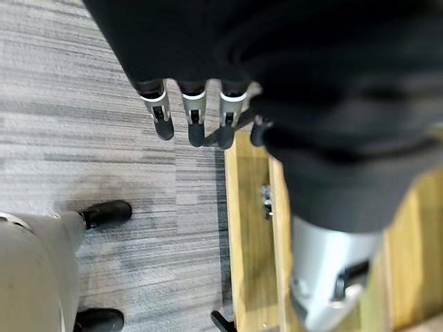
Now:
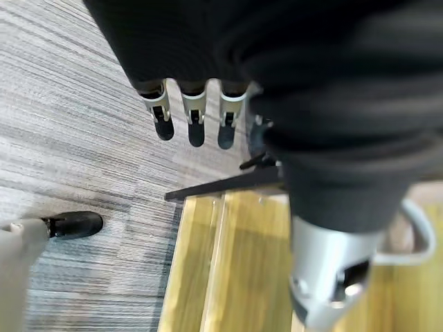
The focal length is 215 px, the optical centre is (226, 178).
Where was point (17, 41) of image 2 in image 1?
[30, 18]
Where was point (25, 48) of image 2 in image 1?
[39, 24]
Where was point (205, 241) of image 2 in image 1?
[251, 174]
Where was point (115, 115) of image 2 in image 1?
hidden
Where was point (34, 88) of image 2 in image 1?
[61, 62]
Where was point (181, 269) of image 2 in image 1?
[235, 201]
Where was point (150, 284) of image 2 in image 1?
[210, 221]
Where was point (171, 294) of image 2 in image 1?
[232, 223]
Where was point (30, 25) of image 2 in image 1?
out of view
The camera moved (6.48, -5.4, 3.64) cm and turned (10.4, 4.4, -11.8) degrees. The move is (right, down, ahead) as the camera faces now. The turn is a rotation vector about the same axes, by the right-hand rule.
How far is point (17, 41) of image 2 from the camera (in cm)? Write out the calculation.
Same point in image 1: (30, 18)
Lens distortion: too large to triangulate
Depth by eye ≈ 49.3 cm
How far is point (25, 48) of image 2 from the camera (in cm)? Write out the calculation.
Same point in image 1: (39, 24)
Lens distortion: small
Without the rotation = (39, 24) rotated by (-10.4, -4.4, 11.8) degrees = (64, 36)
Shift in x = 64 − 25 = 39 px
Pixels from centre = 64 − 226 = -162 px
Depth = (focal length × move right − pixels from centre × move ahead) ÷ shift = (215 × 6.48 − (-162) × 3.64) ÷ 39 = (1393.2 − (-589.68)) ÷ 39 = 1982.88 ÷ 39 = 50.8 cm
